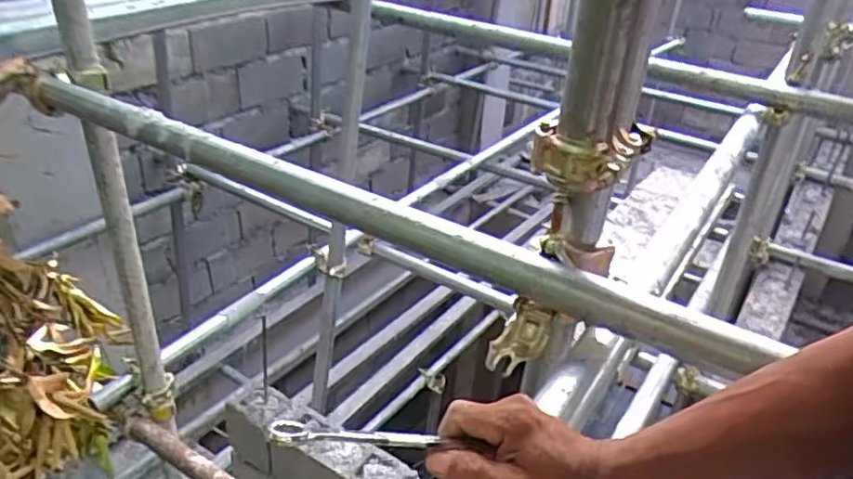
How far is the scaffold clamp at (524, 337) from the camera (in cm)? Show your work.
Endpoints: (543, 306), (502, 376)
Real span ≈ 8.1 cm
Span in the image = sqrt((543 - 502)^2 + (376 - 306)^2) = 81 px
Focal length ≈ 630 px
Depth = focal length * real span / span in the image = 630 * 8.1 / 81 = 63.0 cm
